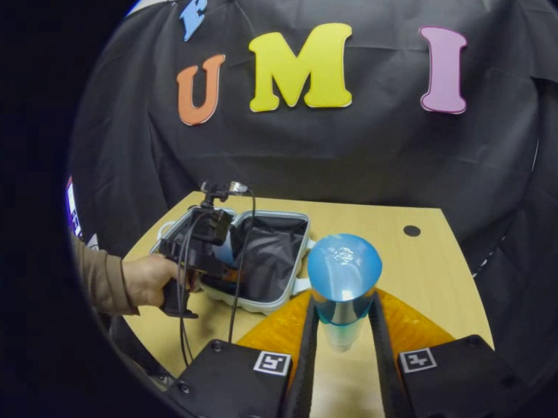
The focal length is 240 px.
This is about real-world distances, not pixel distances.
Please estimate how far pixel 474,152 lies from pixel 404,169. 278 millimeters
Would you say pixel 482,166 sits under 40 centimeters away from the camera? no
